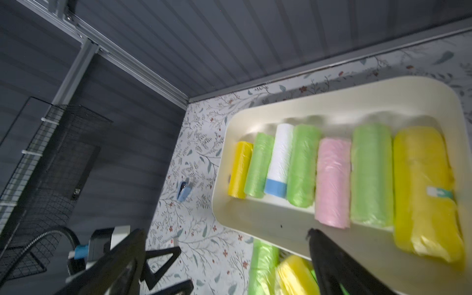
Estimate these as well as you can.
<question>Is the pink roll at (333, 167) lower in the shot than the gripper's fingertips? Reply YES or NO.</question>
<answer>NO</answer>
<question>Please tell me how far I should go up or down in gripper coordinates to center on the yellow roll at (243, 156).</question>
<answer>down 116 millimeters</answer>
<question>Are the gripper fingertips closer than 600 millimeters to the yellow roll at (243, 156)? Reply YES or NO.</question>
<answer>YES</answer>
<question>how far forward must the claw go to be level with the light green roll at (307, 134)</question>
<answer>around 226 millimeters</answer>
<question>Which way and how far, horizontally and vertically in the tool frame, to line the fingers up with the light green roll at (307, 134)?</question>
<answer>right 146 millimeters and down 35 millimeters</answer>
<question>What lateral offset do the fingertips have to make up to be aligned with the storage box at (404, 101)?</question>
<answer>right 268 millimeters</answer>
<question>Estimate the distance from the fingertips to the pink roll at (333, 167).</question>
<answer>around 250 millimeters</answer>
